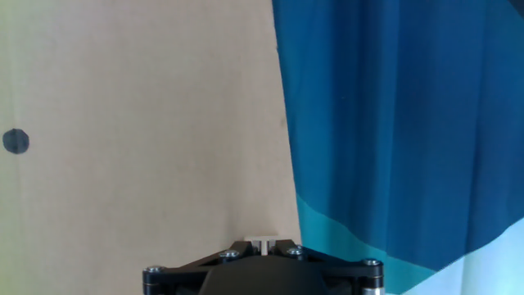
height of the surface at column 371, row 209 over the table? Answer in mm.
24 millimetres
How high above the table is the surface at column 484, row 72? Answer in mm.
0 millimetres
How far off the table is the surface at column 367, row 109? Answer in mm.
16 millimetres
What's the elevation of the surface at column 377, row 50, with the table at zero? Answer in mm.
25 millimetres
